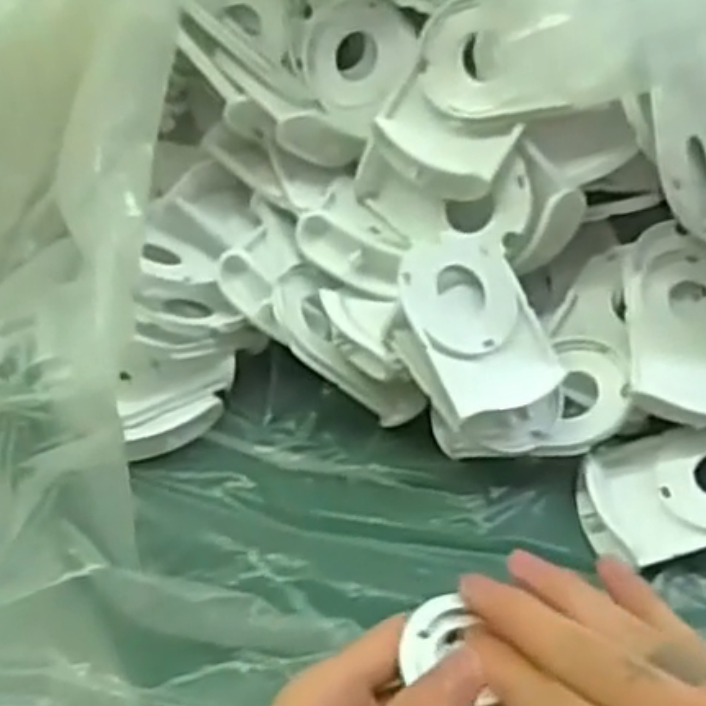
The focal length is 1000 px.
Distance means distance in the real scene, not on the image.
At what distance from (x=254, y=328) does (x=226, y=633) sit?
144 millimetres

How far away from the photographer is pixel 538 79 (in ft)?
1.38

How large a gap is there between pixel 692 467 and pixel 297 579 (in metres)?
0.17

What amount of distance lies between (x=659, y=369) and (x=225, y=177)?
0.755 feet

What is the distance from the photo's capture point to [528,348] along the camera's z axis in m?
0.42

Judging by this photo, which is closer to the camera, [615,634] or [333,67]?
[615,634]

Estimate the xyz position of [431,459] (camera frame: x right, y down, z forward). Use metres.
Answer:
(0.035, 0.048, 0.448)

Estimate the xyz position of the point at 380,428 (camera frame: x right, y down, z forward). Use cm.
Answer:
(1.3, 3.5, 45.4)

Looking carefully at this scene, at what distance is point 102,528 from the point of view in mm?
381

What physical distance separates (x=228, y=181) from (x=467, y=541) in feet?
0.72

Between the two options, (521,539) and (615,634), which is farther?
(521,539)

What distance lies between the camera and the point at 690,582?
1.323 feet

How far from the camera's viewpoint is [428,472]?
1.456 ft

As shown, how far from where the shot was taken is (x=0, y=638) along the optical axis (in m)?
0.36

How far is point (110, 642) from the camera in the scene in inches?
14.62

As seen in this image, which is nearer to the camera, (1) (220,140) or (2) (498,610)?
(2) (498,610)

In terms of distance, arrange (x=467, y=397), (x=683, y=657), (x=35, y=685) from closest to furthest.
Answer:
(x=683, y=657)
(x=35, y=685)
(x=467, y=397)

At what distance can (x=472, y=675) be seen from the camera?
0.29 meters

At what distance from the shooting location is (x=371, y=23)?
509 millimetres

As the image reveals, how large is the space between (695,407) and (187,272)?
22.4 centimetres

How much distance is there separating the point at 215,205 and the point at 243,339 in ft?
0.24

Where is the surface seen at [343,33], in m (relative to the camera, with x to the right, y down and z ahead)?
(-0.005, -0.158, 0.522)

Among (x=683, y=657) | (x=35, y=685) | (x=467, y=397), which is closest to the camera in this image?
(x=683, y=657)
